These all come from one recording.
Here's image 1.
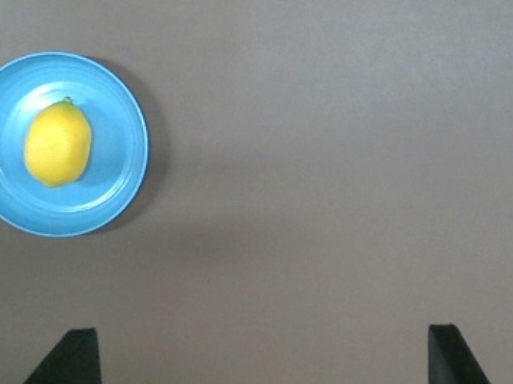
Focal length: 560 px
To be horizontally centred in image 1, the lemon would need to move right.
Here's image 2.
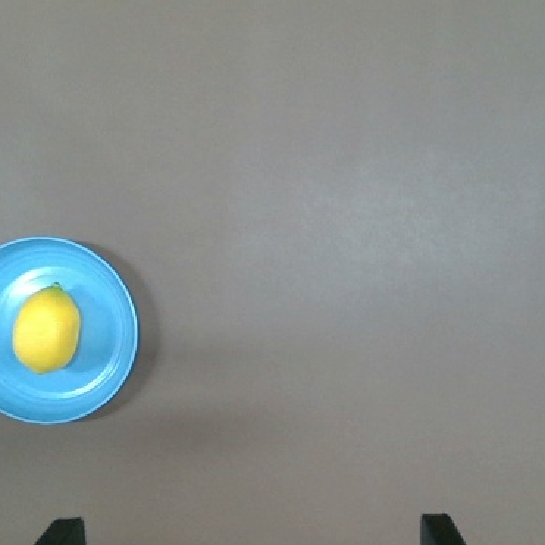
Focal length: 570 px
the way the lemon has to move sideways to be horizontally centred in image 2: right.
